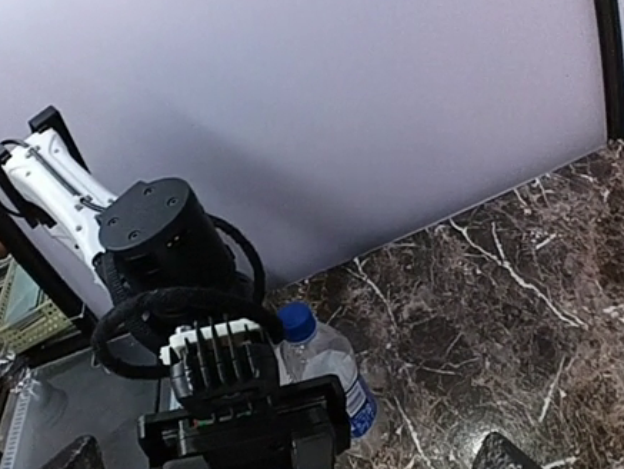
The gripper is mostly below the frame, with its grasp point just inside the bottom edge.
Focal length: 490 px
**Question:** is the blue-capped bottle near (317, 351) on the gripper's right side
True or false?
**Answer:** true

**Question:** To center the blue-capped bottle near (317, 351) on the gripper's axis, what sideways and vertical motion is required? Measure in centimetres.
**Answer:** right 2.4 centimetres, down 18.2 centimetres

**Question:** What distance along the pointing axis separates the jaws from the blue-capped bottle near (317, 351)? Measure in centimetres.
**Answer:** approx. 24.6 centimetres

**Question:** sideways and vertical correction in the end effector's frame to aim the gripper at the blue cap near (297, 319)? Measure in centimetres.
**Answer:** right 0.8 centimetres, down 14.9 centimetres

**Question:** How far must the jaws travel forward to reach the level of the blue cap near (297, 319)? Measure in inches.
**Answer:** approx. 9.7 inches

